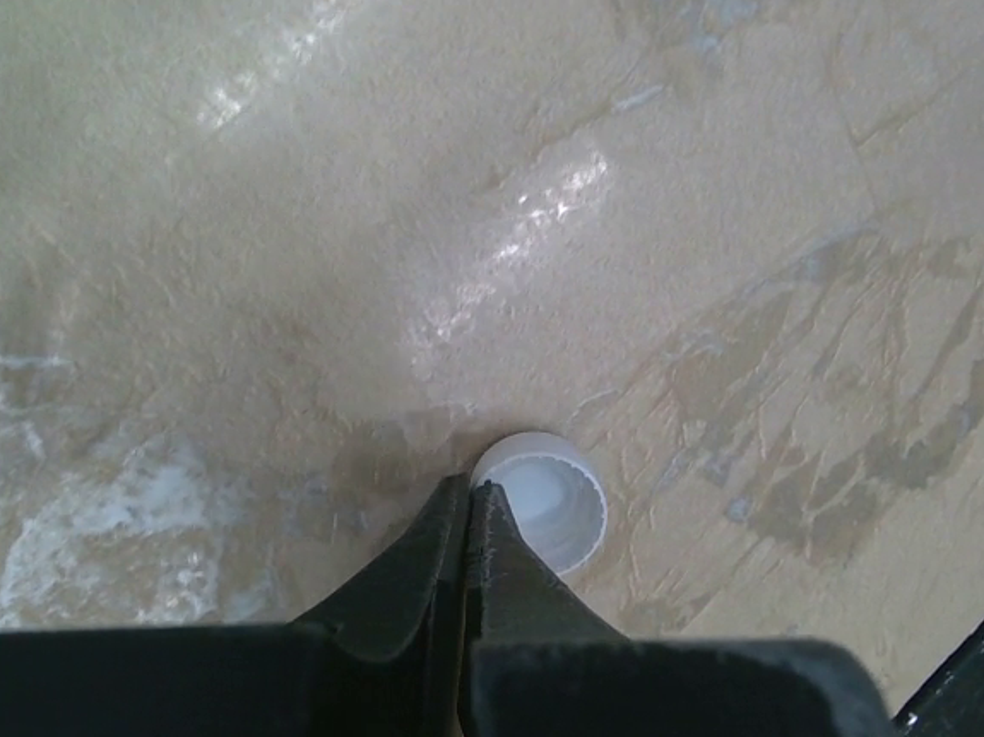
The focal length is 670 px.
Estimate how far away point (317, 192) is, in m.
0.129
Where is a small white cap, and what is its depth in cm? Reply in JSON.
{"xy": [553, 486], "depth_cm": 15.6}
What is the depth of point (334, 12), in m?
0.122
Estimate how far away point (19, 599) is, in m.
0.133
